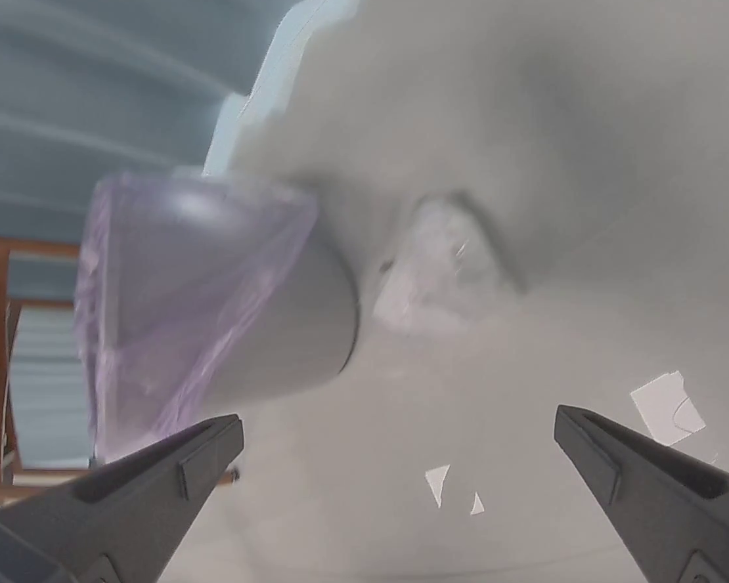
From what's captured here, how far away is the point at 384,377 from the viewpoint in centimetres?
34.6

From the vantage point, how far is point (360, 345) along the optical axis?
371mm

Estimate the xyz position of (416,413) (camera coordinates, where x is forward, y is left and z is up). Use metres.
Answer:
(0.318, -0.048, -0.118)

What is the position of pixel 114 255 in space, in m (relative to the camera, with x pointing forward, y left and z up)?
(0.191, 0.160, 0.020)

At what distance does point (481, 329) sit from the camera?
276mm

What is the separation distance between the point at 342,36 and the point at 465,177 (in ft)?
1.094

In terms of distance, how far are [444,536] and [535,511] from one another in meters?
0.102

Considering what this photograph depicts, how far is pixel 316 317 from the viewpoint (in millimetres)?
331

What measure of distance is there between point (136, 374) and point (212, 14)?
55.1 centimetres

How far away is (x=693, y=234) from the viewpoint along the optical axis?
16.4 centimetres

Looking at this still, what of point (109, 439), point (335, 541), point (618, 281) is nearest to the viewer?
point (618, 281)

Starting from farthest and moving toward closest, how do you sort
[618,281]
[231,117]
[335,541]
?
[231,117] → [335,541] → [618,281]

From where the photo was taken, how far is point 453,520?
11.20 inches

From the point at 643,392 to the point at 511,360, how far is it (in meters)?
0.103

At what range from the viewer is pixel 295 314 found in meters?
0.309

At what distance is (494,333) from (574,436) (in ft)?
0.628

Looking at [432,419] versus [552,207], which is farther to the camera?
[432,419]

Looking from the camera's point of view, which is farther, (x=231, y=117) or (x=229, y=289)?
(x=231, y=117)

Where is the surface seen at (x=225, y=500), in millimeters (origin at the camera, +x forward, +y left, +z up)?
(608, 282, -418)

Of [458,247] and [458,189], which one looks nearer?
[458,247]

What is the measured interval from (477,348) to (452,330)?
27 mm

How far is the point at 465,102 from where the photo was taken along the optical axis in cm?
28.6

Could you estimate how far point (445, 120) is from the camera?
0.989 feet
